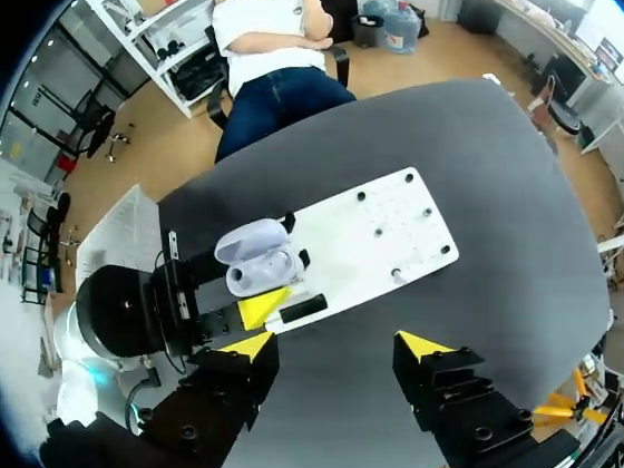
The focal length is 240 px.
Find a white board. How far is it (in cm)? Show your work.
Pixel: (358, 240)
Edges: (325, 201), (367, 300)
Apparent size = √((367 - 325)² + (300 - 201)²) = 108 px
Actual size ≈ 15.6 cm
Depth = focal length · actual size / apparent size = 240 · 15.6 / 108 = 34.7 cm
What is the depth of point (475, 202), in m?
0.333
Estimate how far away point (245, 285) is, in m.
0.142
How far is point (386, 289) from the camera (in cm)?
31.5
